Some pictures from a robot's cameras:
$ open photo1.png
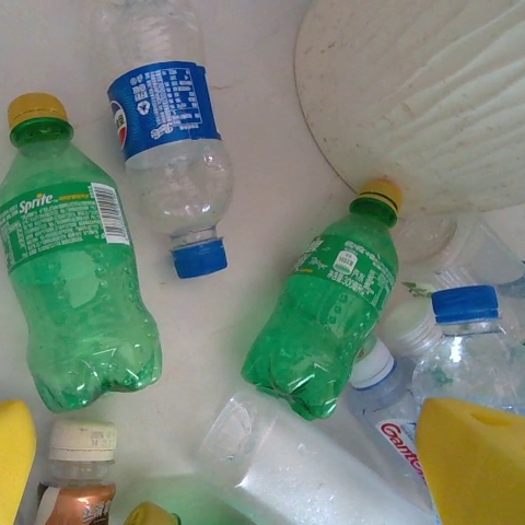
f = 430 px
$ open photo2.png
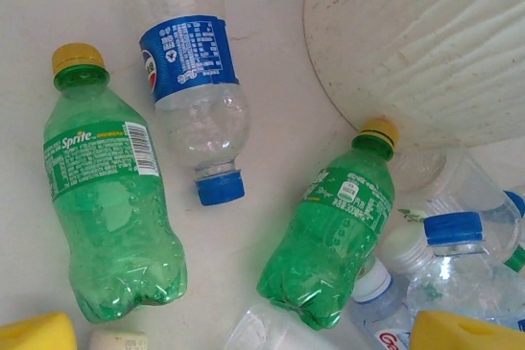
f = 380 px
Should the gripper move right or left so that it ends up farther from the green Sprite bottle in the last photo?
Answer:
Right.
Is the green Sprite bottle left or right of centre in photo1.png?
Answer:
Left.
